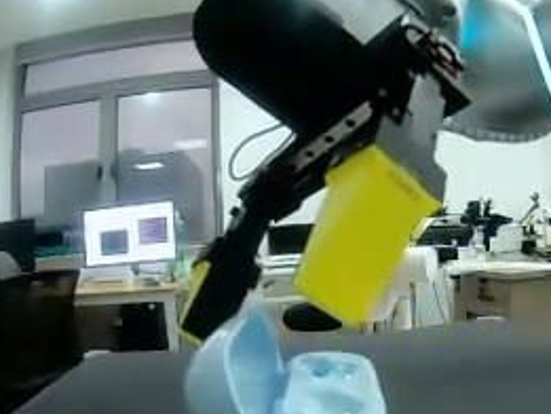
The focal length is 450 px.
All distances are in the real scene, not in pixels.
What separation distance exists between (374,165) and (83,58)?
3430mm

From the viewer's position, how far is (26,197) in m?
2.916

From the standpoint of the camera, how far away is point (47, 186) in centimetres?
292.8

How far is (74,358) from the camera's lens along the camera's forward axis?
166.2 centimetres

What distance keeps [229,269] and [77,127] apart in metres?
3.181

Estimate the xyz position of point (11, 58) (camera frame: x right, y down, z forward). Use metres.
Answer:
(-2.090, -1.216, 2.917)

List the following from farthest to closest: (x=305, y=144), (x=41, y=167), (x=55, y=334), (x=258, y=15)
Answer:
(x=41, y=167) → (x=55, y=334) → (x=305, y=144) → (x=258, y=15)

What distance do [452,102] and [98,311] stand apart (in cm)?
229.3

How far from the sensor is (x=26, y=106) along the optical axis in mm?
2964

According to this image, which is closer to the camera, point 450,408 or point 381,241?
point 381,241

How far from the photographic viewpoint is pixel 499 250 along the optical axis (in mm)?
1988

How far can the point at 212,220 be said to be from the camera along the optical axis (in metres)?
2.919

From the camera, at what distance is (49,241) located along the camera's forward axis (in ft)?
9.042

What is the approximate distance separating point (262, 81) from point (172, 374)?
0.447 meters

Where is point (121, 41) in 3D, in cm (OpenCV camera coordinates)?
(-110.4, -118.5, 286.9)

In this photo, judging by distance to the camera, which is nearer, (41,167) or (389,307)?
(389,307)

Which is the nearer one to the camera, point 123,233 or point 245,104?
point 123,233

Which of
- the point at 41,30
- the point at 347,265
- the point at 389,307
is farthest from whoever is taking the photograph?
the point at 41,30

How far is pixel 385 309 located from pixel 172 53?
2.488 metres

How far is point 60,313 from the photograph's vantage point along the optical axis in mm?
1631

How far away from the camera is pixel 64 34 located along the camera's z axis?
2854 mm

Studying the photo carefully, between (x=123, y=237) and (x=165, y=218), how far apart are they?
26.8cm

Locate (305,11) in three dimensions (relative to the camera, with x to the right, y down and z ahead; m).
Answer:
(0.010, -0.082, 0.174)
